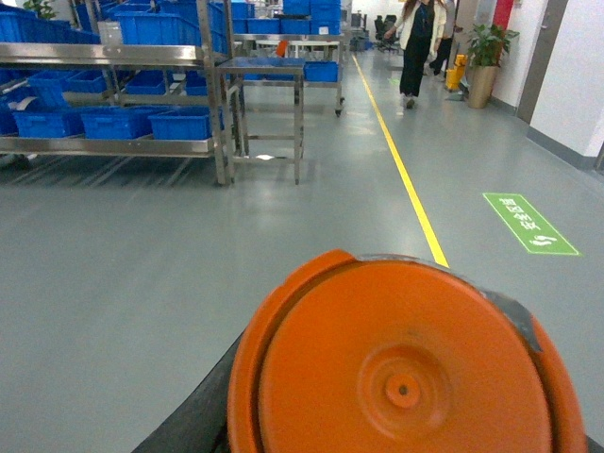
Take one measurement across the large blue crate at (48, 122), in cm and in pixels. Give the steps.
Physical size ≈ 18.0 cm
Endpoints: (48, 109), (49, 137)
Size in pixels = sqrt((49 - 48)^2 + (137 - 109)^2) = 28 px
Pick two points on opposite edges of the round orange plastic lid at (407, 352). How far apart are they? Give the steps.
Physical size ≈ 5.6 cm
Endpoints: (238, 352), (528, 352)
Size in pixels = 528 - 238 = 290 px
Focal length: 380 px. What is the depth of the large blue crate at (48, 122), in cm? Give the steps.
Distance from the camera = focal length * physical size / size in pixels = 380 * 18.0 / 28 = 244.3 cm
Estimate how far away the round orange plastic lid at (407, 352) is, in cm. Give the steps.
Distance from the camera = focal length * physical size / size in pixels = 380 * 5.6 / 290 = 7.3 cm
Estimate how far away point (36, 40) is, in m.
2.240
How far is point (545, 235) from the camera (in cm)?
215.6
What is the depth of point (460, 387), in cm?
7.0
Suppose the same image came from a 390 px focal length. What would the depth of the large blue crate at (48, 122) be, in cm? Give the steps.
Distance from the camera = focal length * physical size / size in pixels = 390 * 18.0 / 28 = 250.7 cm
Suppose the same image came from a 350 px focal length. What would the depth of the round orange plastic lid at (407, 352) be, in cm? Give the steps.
Distance from the camera = focal length * physical size / size in pixels = 350 * 5.6 / 290 = 6.8 cm
